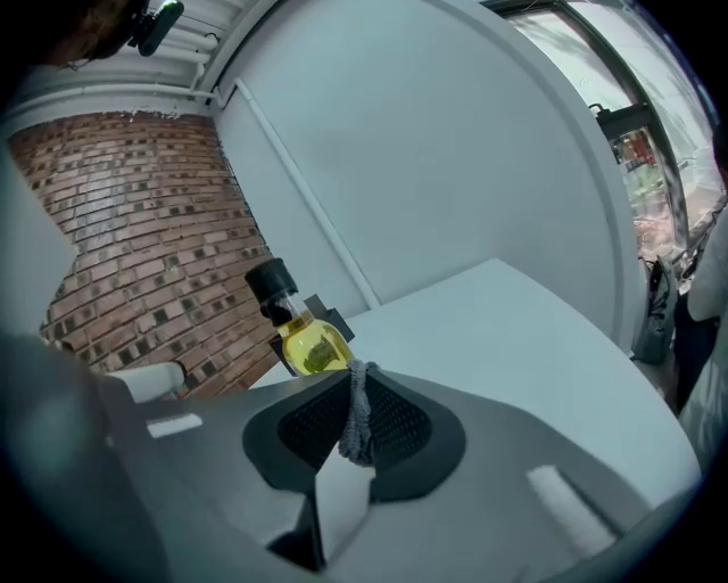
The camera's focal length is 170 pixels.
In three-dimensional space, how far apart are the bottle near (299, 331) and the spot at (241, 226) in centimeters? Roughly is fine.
The estimated distance from the spot at (241, 226) to the bottle near (299, 331) is 88 centimeters.

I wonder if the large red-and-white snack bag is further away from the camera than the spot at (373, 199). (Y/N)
I don't see a large red-and-white snack bag.

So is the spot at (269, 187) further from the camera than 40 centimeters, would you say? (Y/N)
Y.

